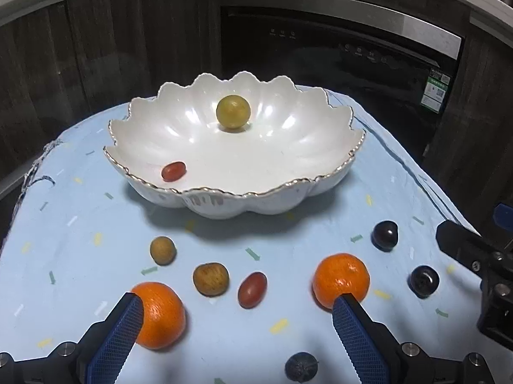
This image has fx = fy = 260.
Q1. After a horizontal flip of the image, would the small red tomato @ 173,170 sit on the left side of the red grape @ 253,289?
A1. no

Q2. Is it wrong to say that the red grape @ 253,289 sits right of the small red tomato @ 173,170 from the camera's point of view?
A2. no

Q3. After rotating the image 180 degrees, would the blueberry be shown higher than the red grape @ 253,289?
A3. yes

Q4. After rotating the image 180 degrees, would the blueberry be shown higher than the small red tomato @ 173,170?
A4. yes

